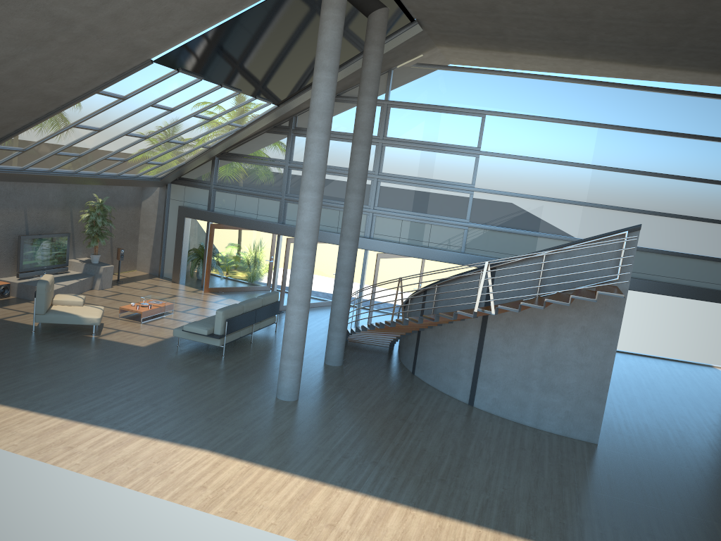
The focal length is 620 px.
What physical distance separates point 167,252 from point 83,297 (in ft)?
19.6

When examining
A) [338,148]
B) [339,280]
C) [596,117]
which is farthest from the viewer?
[338,148]

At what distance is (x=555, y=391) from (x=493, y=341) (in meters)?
1.31

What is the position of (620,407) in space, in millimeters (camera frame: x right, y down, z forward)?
(5139, 2705, 12334)

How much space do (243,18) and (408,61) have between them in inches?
250

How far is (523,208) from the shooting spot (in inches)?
600

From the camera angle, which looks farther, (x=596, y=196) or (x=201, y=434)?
(x=596, y=196)

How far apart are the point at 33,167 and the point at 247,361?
6.39 m

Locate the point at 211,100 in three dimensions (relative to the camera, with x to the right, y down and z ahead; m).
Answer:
(-3.14, -3.59, 13.17)

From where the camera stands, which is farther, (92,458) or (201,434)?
(201,434)

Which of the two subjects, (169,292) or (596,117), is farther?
(169,292)

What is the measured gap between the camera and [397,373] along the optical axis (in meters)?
12.6

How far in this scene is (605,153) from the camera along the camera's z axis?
14827mm

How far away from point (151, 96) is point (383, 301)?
756 centimetres

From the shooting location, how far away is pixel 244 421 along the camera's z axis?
30.5 feet

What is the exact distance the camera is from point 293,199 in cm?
1676

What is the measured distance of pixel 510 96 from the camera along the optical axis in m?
15.0

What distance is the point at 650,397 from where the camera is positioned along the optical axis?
13.3 m

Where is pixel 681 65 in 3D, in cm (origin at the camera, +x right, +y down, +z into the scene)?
(708, -452, 1378)

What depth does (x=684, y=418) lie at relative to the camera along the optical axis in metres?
12.2

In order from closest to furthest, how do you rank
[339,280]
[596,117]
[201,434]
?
[201,434]
[339,280]
[596,117]

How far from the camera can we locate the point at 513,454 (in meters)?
9.39

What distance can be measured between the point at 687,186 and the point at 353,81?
8.35 m
